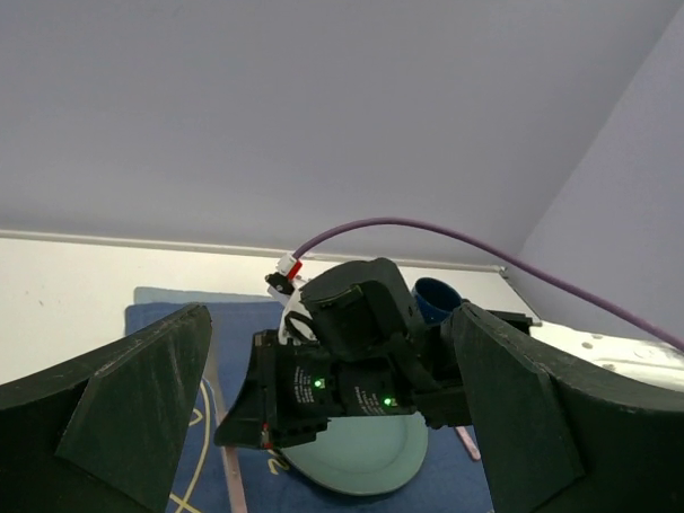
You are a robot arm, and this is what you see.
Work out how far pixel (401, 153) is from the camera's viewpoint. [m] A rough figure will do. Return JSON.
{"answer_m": 0.81}
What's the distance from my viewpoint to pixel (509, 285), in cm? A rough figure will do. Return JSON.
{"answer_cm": 107}
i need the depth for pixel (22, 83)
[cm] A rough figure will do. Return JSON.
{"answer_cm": 56}
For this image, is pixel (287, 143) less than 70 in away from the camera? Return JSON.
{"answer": true}
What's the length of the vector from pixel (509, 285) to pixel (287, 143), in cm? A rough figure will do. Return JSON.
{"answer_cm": 66}
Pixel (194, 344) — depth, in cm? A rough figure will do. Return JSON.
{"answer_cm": 14}
